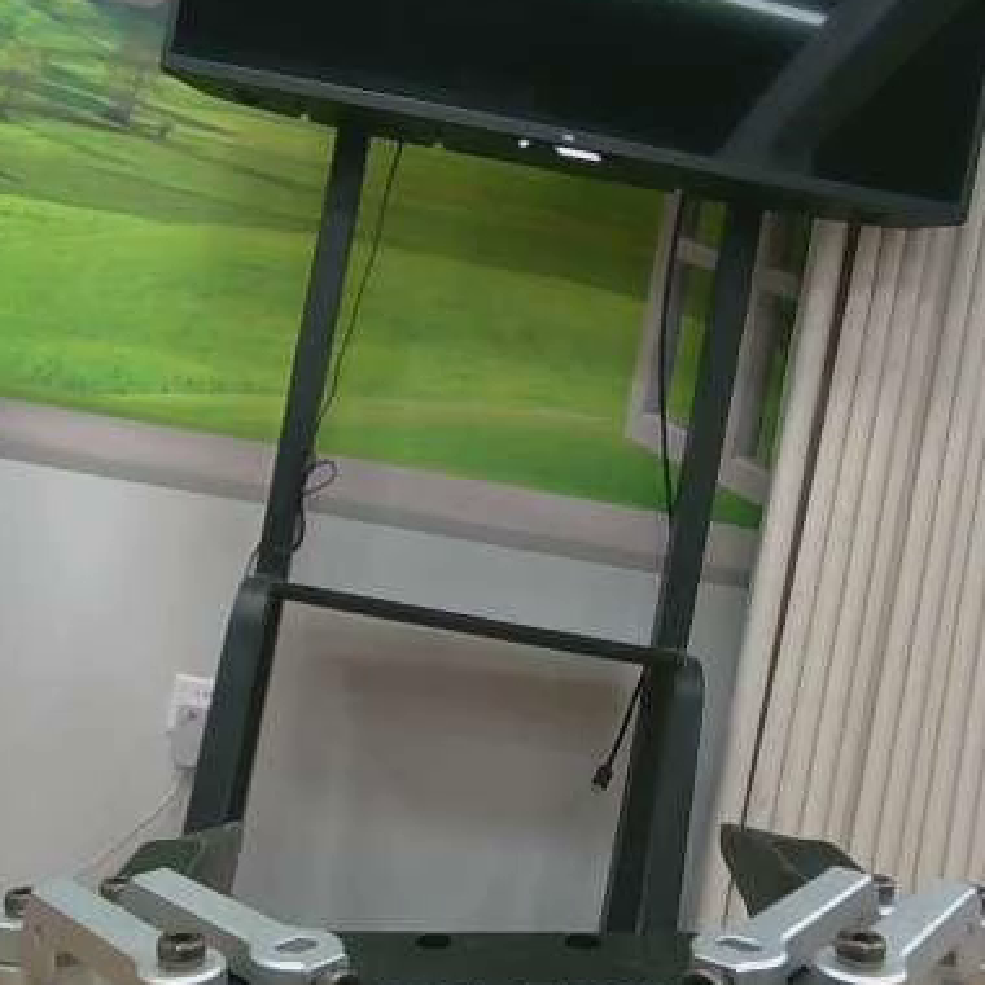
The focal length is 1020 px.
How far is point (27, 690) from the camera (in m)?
1.418
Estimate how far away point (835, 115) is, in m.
1.167
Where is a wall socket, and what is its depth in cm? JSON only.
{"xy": [177, 727], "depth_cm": 139.1}
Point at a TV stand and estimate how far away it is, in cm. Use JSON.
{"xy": [649, 843], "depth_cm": 115.1}
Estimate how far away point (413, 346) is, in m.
1.407
